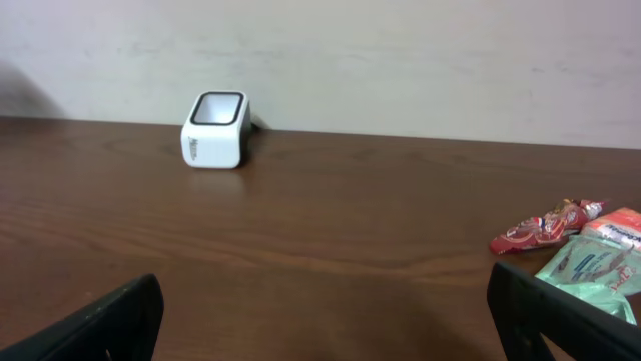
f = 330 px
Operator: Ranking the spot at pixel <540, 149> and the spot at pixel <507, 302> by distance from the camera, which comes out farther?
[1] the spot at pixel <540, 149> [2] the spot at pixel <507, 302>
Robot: 1
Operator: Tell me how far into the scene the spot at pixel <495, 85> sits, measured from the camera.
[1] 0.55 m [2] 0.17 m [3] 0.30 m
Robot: 1
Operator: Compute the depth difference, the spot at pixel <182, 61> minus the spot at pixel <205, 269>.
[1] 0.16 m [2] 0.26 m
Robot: 2
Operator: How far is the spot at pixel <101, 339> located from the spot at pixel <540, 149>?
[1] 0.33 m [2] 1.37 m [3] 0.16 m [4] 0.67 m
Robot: 4
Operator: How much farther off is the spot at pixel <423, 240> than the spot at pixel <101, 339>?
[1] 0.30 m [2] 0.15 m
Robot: 1
